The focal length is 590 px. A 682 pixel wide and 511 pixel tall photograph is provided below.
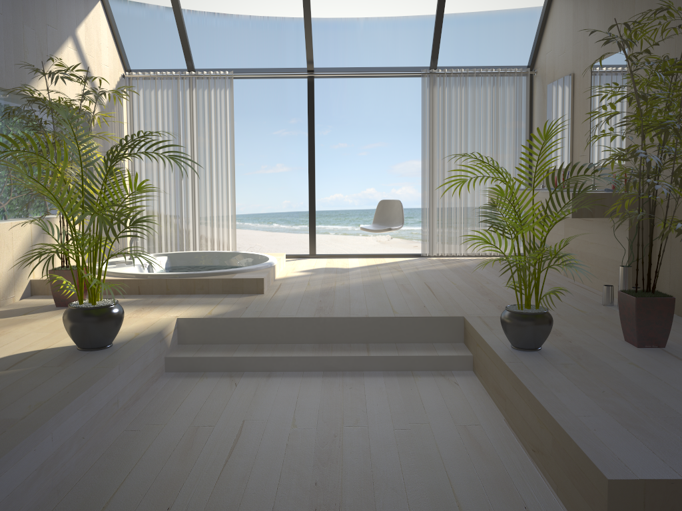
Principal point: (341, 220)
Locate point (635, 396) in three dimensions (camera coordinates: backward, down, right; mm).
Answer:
(-2340, 700, 1167)

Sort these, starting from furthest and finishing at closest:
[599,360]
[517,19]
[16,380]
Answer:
[517,19], [599,360], [16,380]

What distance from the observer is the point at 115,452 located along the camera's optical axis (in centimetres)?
247

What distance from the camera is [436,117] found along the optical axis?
6.54m

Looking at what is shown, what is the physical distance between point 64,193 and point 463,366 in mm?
2394

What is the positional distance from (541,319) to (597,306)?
4.50 ft

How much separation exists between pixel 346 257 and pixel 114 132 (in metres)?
2.86

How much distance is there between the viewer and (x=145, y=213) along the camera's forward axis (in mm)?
6663

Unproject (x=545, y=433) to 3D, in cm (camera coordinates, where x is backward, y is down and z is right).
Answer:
(-222, 80, 77)

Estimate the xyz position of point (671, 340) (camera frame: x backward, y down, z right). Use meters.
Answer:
(-3.14, 0.64, 1.76)

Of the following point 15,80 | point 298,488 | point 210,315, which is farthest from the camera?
point 15,80

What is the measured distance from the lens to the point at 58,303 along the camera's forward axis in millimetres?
4134

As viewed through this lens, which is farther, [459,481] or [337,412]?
[337,412]

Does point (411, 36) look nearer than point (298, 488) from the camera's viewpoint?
No

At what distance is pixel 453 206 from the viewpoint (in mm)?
6629

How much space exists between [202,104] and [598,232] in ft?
14.1

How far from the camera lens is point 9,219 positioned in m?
4.39

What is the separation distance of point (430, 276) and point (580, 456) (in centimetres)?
349

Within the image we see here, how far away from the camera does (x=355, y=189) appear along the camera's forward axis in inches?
668

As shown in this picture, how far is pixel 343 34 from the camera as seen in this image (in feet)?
54.8

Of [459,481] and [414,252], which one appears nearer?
[459,481]

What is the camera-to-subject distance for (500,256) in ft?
22.0

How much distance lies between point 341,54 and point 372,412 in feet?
49.1
